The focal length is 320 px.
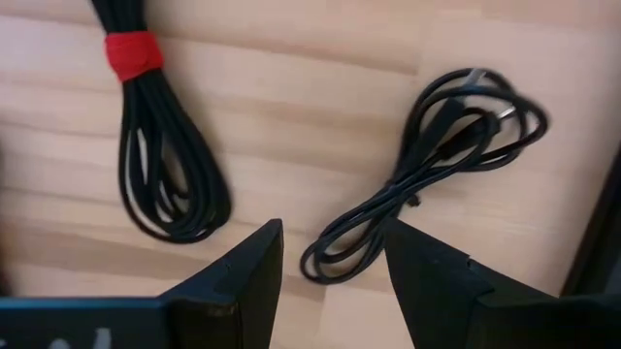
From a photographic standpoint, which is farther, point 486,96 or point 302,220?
point 302,220

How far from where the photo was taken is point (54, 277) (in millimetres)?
200

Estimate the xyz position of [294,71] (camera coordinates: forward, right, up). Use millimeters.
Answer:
(147, -6, 49)

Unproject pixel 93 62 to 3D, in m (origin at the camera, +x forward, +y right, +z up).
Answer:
(0.159, -0.110, 0.058)

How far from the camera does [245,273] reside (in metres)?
0.065

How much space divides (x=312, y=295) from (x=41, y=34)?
0.199 meters

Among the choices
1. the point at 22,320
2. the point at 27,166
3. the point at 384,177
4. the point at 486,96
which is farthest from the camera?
the point at 27,166

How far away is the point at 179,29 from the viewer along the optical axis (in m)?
0.149

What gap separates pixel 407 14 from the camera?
0.135 m

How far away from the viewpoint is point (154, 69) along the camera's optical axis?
14.0 centimetres

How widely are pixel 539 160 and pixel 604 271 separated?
6.1 cm

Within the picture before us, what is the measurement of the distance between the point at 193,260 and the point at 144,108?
0.293 ft

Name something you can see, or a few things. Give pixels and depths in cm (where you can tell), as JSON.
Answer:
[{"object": "red band", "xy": [135, 55]}, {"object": "loose coil", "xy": [426, 174], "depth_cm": 14.2}]

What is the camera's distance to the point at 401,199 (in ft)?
0.479

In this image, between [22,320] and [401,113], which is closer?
[22,320]

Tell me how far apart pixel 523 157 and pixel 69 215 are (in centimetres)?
24.9

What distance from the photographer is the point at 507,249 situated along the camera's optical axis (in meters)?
0.155

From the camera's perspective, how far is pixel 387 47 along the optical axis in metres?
0.139
